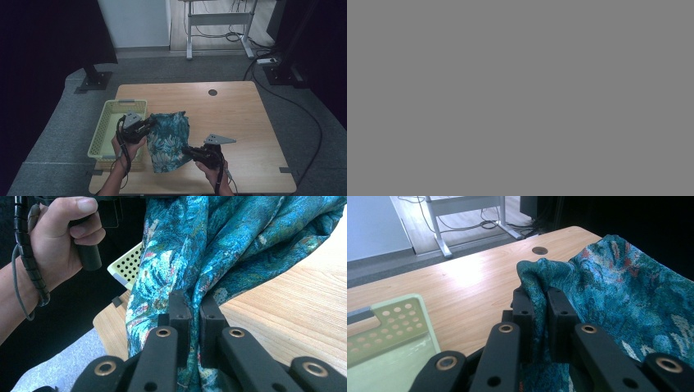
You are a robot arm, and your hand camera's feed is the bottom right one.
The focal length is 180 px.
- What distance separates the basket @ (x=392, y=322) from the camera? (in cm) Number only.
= 27.3
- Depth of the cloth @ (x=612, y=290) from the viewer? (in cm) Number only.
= 16.1
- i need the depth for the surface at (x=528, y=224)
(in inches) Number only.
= 86.5
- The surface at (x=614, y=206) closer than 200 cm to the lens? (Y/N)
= Y
